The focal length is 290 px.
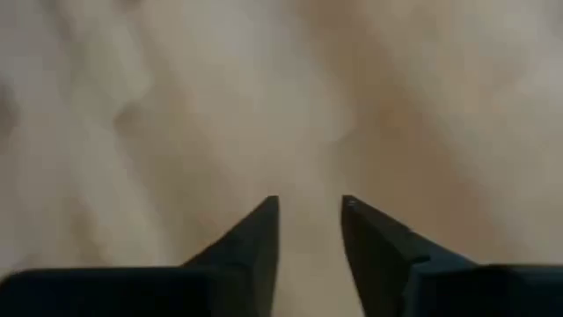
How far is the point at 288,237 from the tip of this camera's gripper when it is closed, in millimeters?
51

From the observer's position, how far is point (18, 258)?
7.64 inches

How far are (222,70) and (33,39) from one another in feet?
0.474

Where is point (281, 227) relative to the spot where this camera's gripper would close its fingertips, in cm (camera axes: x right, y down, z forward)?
(-1.4, 1.8, 4.5)

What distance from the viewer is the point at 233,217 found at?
0.526ft

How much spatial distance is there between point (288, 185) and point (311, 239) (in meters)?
0.031

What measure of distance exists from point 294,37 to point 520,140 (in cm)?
12.0

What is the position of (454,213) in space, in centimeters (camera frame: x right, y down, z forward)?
(8.0, 2.6, 13.5)

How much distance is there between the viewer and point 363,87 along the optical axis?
14.6 cm

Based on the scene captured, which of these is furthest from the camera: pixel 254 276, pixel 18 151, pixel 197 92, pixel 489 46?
pixel 18 151

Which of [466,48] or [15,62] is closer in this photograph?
[466,48]

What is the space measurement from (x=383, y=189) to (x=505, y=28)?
0.093 m

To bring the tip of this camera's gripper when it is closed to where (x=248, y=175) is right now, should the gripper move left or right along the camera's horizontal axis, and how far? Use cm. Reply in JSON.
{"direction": "left", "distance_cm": 3.2}

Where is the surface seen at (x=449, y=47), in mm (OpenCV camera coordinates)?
(79, -54, 137)

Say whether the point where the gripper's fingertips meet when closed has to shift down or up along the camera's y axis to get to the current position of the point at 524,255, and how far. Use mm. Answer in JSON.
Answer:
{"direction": "down", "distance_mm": 25}

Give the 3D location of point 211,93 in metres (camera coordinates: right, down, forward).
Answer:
(-0.044, -0.038, 0.165)

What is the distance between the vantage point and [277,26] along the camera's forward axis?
15.7 cm

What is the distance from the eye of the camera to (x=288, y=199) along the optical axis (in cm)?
15.4

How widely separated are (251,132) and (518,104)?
13.0 cm

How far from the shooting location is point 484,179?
13.3 centimetres

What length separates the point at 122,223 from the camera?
17.6 centimetres

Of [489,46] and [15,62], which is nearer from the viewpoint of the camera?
[489,46]

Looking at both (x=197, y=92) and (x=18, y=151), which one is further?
(x=18, y=151)

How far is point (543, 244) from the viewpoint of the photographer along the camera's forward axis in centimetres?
12.7

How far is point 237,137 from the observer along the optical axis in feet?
0.527

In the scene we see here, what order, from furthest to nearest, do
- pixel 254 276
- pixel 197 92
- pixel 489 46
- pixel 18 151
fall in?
1. pixel 18 151
2. pixel 197 92
3. pixel 489 46
4. pixel 254 276
